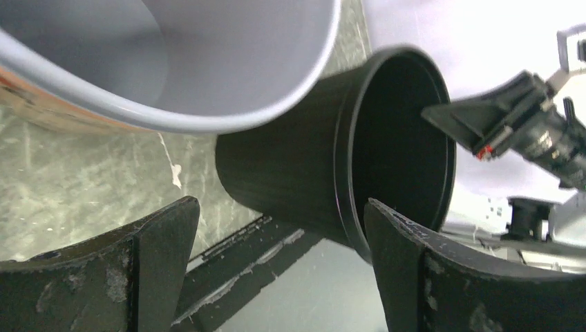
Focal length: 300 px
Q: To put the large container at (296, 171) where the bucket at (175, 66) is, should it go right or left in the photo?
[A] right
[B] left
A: [B] left
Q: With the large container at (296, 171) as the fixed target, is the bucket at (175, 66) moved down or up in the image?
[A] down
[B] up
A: [A] down
